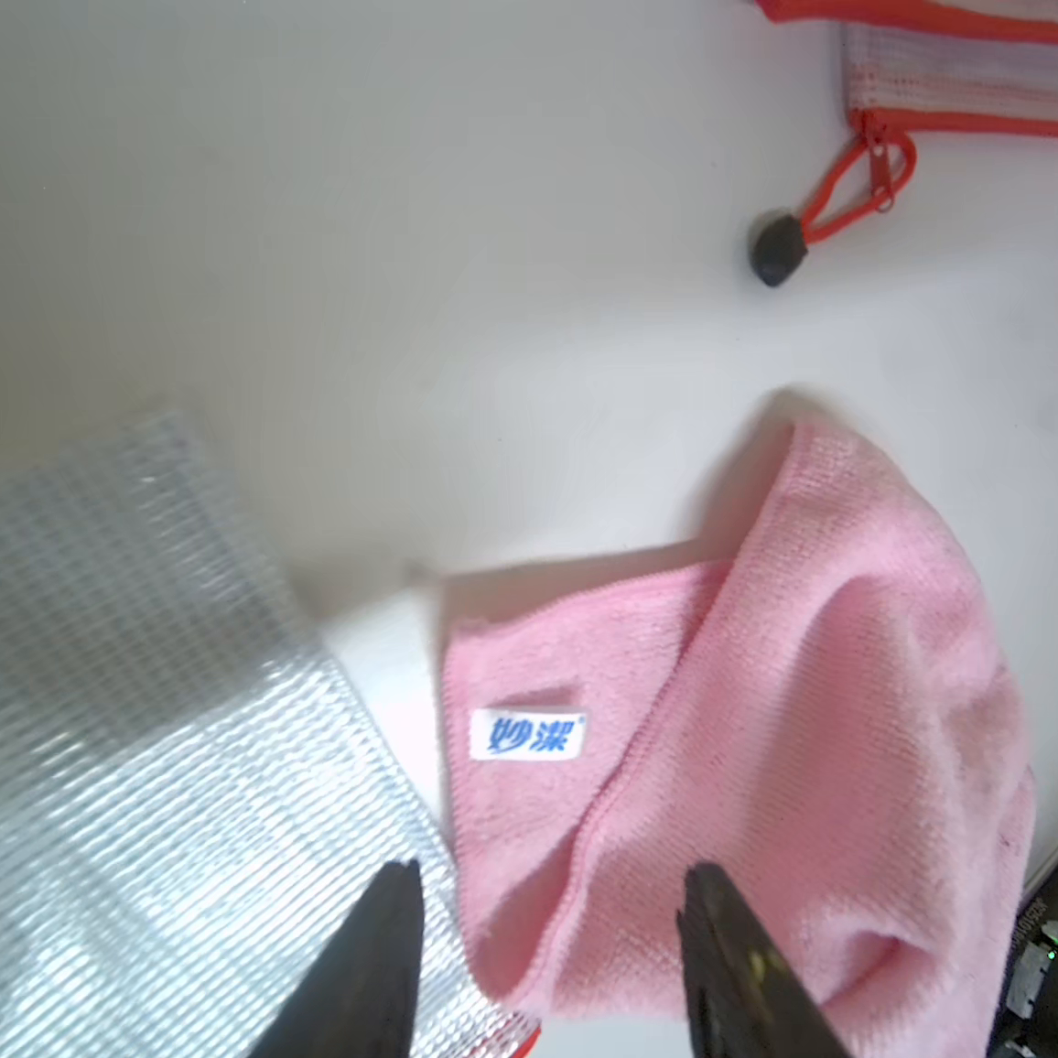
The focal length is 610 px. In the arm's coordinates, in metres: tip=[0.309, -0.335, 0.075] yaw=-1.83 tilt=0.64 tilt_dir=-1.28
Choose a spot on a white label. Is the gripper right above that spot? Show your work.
White label: pixel (527, 735)
Going straight down, the gripper lands at: (422, 743)
Offset right in the image ~ 0.024 m
Offset up in the image ~ -0.002 m
Image right, in the arm's axes = (cos(yaw), sin(yaw)) = (cos(-1.83), sin(-1.83)) = (-0.256, -0.967)
Image up, in the arm's axes = (-sin(yaw), cos(yaw)) = (0.967, -0.256)
Move = offset right * image right + offset up * image up = 0.024 * (-0.256, -0.967) + (-0.002) * (0.967, -0.256) = (-0.008, -0.023) m
Goal = tip + move = (0.309, -0.335) + (-0.008, -0.023) = (0.301, -0.358) m
Length of the move = sqrt((-0.008)**2 + (-0.023)**2) = 0.024 m
Lined up (within 0.02 m)? 0.024 >= 0.02, so no
